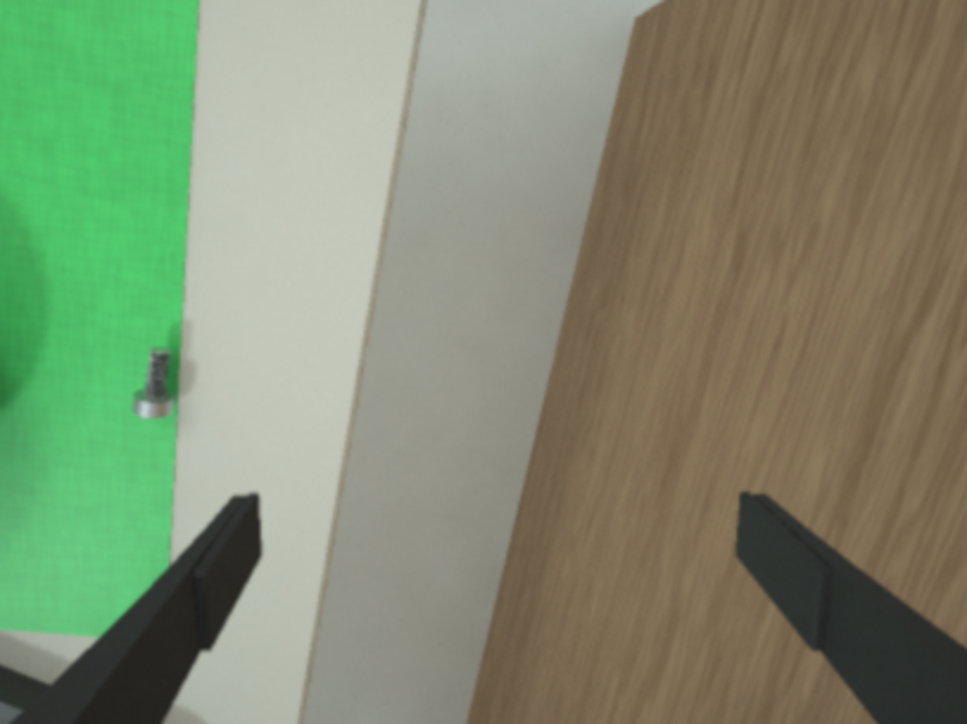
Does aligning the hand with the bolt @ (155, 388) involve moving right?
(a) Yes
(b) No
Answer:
b
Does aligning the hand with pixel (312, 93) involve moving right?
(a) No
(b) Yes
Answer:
a
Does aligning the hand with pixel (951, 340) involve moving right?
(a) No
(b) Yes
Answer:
b
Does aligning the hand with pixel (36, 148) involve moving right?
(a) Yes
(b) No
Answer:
b
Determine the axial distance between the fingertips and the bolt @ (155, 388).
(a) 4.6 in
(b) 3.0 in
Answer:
a
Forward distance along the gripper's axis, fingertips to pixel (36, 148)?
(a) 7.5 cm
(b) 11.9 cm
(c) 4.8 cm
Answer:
b
